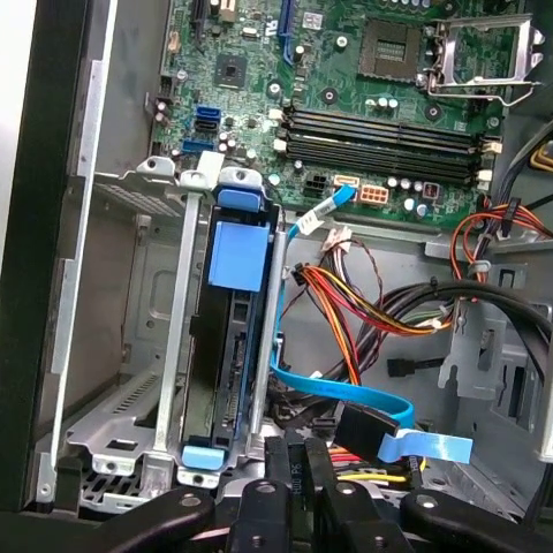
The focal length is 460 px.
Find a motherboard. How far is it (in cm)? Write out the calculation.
Pixel: (304, 89)
Edges: (160, 91), (503, 116)
Apparent span = √((503 − 160)² + (116 − 91)²) = 344 px
Real span ≈ 24.1 cm
Distance = focal length × real span / apparent span = 460 × 24.1 / 344 = 32.2 cm
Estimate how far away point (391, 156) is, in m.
0.32
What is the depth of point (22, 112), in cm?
16.4
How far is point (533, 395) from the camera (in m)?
0.31
